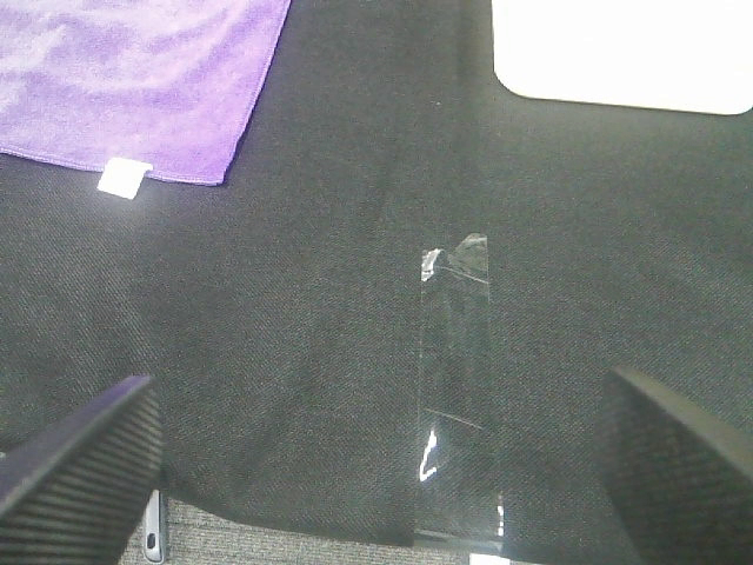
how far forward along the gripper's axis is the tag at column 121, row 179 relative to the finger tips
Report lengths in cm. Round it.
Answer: 31 cm more.
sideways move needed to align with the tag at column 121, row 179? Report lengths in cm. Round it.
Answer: 17 cm left, more or less.
